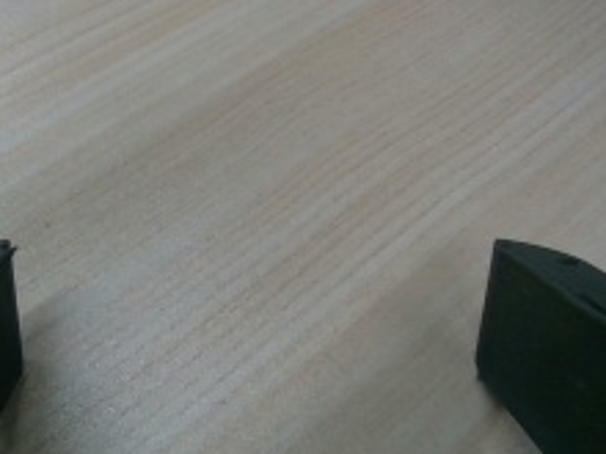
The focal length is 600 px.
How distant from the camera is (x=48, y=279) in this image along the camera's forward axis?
10.8cm

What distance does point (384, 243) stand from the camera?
12.4cm

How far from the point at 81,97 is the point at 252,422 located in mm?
80

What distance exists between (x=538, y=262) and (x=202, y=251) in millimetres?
59

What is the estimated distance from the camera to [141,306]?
10.8cm

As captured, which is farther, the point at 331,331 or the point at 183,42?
the point at 183,42

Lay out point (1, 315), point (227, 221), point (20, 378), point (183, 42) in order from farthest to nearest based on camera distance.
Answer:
point (183, 42)
point (227, 221)
point (20, 378)
point (1, 315)

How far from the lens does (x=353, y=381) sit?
10.9 centimetres

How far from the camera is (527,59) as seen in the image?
0.510 ft

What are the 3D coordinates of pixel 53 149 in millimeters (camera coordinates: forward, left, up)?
(121, 53, 17)

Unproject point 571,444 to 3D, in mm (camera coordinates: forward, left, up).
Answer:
(81, -33, -28)

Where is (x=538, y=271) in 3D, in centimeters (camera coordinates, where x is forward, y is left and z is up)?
(8.6, -3.1, -0.6)

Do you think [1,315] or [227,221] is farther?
[227,221]

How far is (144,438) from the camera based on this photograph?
97mm

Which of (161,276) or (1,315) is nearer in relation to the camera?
(1,315)

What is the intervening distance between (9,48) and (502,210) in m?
0.116

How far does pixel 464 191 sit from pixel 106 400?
0.084 m

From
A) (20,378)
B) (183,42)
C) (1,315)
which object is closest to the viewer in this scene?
(1,315)

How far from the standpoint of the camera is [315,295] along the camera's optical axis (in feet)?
0.380

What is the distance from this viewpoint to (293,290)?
0.379 ft

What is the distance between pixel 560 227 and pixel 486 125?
0.028 metres

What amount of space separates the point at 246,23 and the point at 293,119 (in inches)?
1.24

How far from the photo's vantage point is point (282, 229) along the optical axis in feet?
0.398
